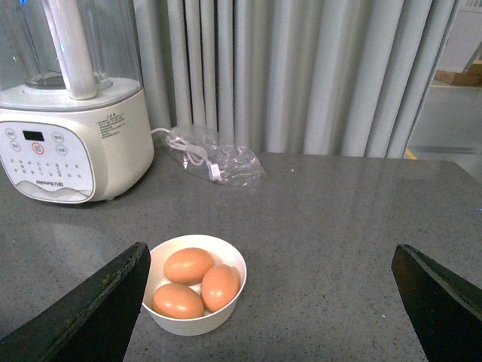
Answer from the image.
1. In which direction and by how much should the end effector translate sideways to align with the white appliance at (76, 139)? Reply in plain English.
9 in to the left or so.
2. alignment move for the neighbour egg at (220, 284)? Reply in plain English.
I'd say 1 in to the left and 7 in down.
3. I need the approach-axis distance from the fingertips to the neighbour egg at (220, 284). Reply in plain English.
Around 6 in to go.
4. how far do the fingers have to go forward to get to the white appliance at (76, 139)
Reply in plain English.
12 in or so.
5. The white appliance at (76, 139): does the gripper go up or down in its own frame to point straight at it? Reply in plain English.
For pointing at the white appliance at (76, 139), the required vertical shift in gripper coordinates is down.
